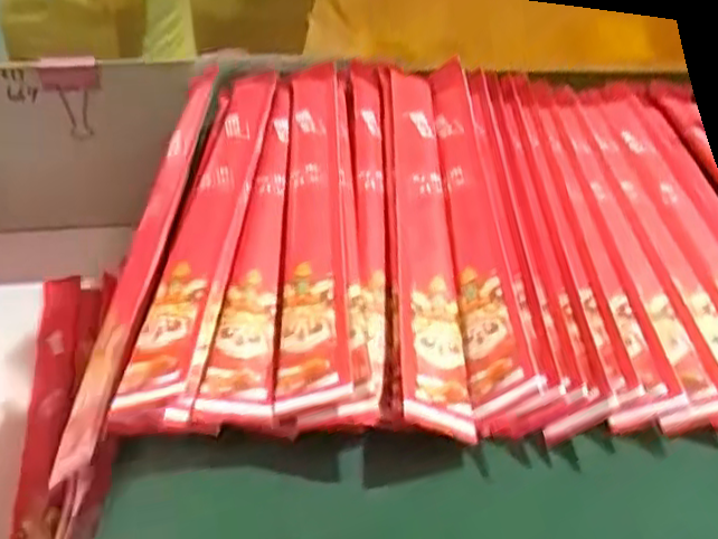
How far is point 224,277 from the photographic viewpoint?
1.091 ft

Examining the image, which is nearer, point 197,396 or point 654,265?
point 197,396

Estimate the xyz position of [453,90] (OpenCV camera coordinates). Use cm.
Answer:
(5.8, -11.1, 47.3)

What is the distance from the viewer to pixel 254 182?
0.394 meters

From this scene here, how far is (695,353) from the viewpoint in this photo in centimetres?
31.4

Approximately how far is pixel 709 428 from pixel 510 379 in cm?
7.9

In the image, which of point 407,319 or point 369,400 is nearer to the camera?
point 369,400

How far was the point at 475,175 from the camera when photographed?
1.294ft

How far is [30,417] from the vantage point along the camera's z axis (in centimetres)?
50.3

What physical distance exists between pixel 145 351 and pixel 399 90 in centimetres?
24.0

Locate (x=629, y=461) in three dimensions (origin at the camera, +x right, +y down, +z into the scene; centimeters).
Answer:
(9.9, 7.0, 28.2)

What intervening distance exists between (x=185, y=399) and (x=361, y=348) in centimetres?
6.9

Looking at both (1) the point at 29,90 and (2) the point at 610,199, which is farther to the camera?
(1) the point at 29,90

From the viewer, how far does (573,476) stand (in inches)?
10.95

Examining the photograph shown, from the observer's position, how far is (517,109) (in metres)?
0.463

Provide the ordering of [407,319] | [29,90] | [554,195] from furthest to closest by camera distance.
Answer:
[29,90], [554,195], [407,319]

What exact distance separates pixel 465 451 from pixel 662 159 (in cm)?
25.0

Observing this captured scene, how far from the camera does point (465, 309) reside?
323 millimetres

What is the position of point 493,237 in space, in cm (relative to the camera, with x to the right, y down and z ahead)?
(6.1, -1.4, 34.7)

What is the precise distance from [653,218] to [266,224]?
7.67 inches

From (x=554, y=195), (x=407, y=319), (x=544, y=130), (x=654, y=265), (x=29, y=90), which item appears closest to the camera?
(x=407, y=319)

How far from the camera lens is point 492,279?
32.8 centimetres

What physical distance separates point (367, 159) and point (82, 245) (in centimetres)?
38.3
